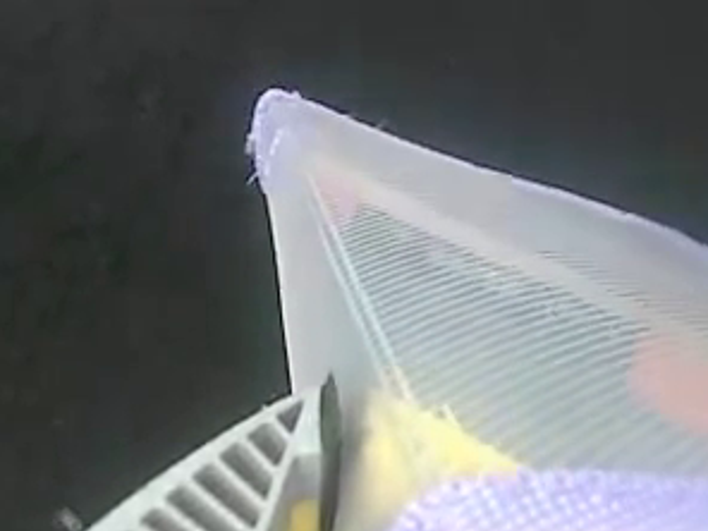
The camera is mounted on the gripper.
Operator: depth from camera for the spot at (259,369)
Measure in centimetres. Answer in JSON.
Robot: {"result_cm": 30.4}
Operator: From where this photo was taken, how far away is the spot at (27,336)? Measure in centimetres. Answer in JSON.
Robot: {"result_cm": 29.7}
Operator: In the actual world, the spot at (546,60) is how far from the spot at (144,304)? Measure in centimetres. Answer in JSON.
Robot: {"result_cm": 14.7}
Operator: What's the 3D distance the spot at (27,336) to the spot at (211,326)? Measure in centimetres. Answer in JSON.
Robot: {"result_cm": 4.7}
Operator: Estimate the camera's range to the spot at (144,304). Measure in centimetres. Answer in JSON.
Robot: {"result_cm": 30.4}
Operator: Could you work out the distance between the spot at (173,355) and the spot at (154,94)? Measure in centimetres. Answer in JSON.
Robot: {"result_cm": 7.7}
